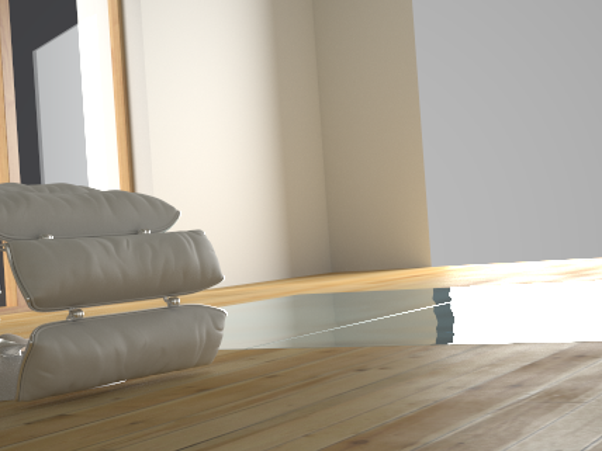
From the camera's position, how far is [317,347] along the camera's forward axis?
301cm

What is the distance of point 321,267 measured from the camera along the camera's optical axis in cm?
848

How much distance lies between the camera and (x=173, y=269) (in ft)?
8.16

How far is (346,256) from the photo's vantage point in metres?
8.55

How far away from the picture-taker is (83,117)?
6.48m

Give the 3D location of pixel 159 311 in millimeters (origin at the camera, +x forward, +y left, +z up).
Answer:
(2521, 286, -173)

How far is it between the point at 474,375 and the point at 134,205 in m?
0.81

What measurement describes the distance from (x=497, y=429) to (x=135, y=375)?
963mm

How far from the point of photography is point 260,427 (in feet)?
5.94

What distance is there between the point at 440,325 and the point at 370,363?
34.4 inches

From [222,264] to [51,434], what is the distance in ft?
17.9

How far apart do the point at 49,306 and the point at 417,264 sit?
6.18 m

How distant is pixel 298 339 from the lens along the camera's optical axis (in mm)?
3289

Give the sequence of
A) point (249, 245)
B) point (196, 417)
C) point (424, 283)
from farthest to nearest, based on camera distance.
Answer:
point (249, 245)
point (424, 283)
point (196, 417)

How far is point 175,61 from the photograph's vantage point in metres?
7.02

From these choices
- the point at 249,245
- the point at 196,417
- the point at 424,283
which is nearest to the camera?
the point at 196,417

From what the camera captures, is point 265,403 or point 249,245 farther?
point 249,245

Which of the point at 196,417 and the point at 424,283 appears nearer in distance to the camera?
the point at 196,417

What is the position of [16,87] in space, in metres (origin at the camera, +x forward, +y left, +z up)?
(6.02, 1.38, 0.67)

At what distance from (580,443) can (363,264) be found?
22.9 ft

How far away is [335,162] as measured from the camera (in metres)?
8.57

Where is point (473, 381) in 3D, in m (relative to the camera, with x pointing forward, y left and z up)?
(2.17, -0.30, -0.27)
